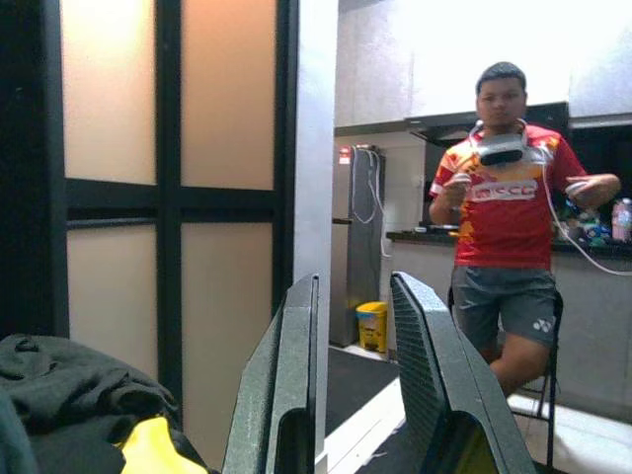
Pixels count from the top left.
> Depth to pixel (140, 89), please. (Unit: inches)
Roughly 33.5 inches.
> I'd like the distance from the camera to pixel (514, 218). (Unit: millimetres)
Depth: 1364 millimetres.
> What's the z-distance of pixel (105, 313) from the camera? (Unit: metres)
Roughly 0.833 metres.
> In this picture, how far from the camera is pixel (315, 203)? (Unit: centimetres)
Estimated at 127.7 centimetres.
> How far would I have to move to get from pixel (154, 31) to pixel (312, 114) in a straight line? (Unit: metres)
It comes to 0.513 metres.
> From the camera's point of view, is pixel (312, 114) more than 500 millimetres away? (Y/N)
Y
